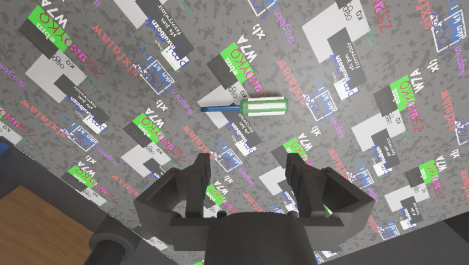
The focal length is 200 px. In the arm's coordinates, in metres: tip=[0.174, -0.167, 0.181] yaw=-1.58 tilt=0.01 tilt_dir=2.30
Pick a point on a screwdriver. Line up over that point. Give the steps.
Screwdriver: at (255, 106)
Going straight down, the gripper lands at: (243, 115)
Error right in the image ~ 0.015 m
Error up in the image ~ 0.013 m
Image right, in the arm's axes = (cos(yaw), sin(yaw)) = (cos(-1.58), sin(-1.58)) = (-0.009, -1.000)
Image up, in the arm's axes = (-sin(yaw), cos(yaw)) = (1.000, -0.009)
Move = error right * image right + error up * image up = 0.015 * (-0.009, -1.000) + 0.013 * (1.000, -0.009) = (0.013, -0.015) m
Target = tip + move = (0.174, -0.167) + (0.013, -0.015) = (0.187, -0.182) m
Length of the move = sqrt(0.013**2 + (-0.015)**2) = 0.01985 m
Lined up before moving (within 0.02 m)? 0.01985 < 0.02, so yes
